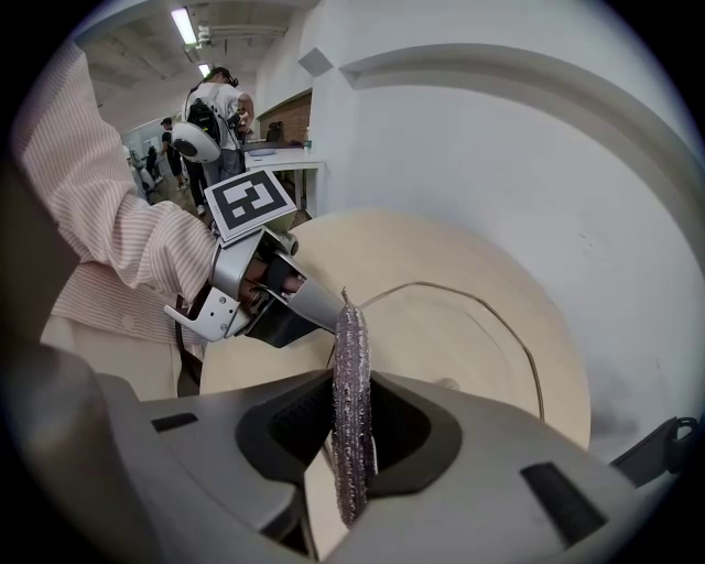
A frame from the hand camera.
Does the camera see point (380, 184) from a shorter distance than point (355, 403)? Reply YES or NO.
NO.
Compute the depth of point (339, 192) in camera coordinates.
Roughly 136.8 cm.
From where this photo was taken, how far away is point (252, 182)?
Roughly 13.1 cm.
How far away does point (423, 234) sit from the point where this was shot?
Roughly 51.3 cm.
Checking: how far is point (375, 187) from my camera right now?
Roughly 107.1 cm.
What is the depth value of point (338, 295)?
Roughly 29.7 cm.
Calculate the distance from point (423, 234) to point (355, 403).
Roughly 54.0 cm.
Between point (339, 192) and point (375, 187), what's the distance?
Roughly 42.9 cm.
